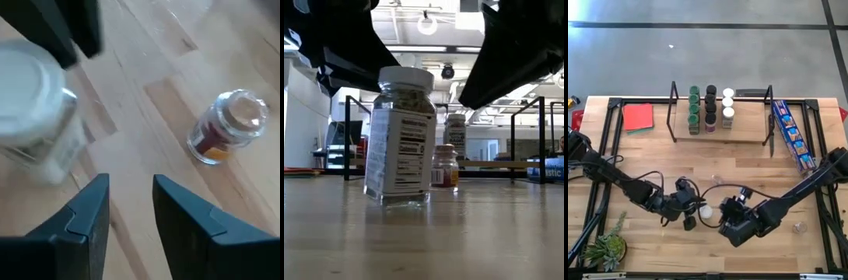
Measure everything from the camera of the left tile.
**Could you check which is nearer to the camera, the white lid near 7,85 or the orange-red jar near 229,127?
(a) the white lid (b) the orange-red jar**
a

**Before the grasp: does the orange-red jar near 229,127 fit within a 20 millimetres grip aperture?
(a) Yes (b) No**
b

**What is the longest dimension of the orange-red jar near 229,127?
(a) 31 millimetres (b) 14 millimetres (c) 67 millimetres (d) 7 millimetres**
c

